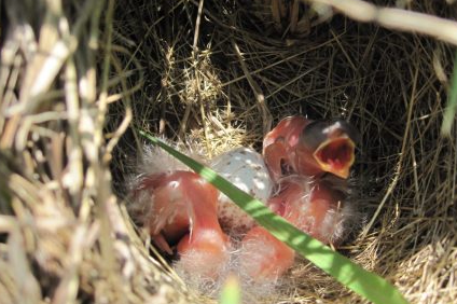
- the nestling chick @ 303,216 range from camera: 8.9 inches
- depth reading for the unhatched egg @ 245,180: 9.0 inches
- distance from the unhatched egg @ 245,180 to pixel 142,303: 2.3 inches
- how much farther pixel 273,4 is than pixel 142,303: 2.5 inches
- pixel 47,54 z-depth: 6.8 inches
